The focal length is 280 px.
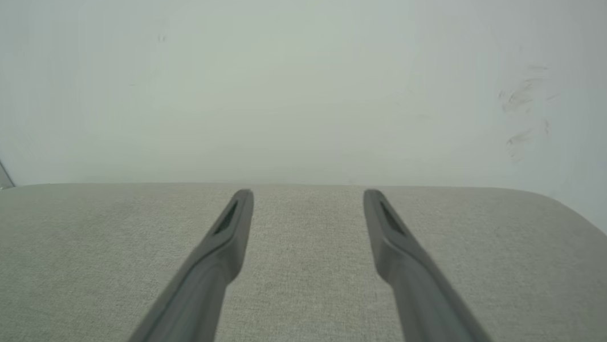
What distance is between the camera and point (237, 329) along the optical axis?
9.21 inches

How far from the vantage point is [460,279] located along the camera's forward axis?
27.3 centimetres

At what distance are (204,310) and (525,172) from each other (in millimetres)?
759

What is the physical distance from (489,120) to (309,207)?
17.57 inches

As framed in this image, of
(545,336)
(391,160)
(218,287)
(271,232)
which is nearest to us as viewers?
(218,287)

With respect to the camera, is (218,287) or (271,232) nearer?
(218,287)

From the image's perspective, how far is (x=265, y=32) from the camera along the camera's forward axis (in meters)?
0.562

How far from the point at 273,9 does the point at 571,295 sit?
0.610 m

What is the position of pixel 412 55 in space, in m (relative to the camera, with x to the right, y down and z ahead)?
(0.213, -0.225, 0.545)

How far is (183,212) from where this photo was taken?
40.7cm

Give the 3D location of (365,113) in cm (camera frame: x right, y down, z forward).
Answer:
(13.3, -12.3, 60.4)

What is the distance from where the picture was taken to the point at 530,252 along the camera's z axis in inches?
12.02

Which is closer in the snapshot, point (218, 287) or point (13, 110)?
point (218, 287)

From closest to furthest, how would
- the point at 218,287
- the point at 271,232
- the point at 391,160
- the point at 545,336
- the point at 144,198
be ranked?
the point at 218,287, the point at 545,336, the point at 271,232, the point at 144,198, the point at 391,160

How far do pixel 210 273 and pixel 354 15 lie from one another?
1.876 ft

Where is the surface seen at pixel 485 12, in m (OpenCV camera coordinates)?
(0.330, -0.287, 0.501)

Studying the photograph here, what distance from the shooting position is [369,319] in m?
0.237

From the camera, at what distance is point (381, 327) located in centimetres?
23.1

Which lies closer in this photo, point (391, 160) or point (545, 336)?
point (545, 336)

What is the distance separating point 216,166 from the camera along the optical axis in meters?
0.706

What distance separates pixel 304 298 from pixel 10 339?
0.274m

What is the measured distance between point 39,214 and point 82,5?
45.7cm

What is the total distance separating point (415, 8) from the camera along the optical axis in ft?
1.685
